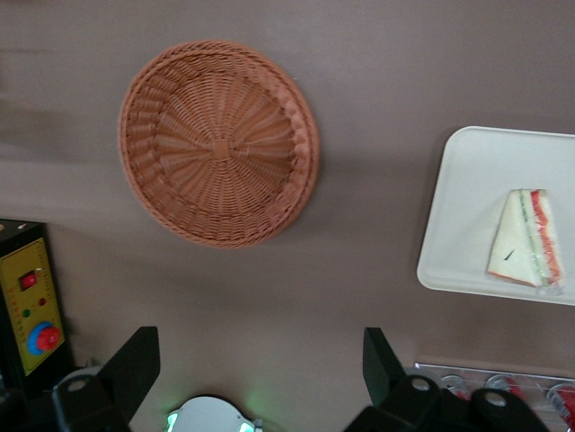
1. If I drew a straight line from the surface at (464,143) to the tray near (467,206), how long would it be (mm)? Digits only. Not visible? Then just say "null".
97
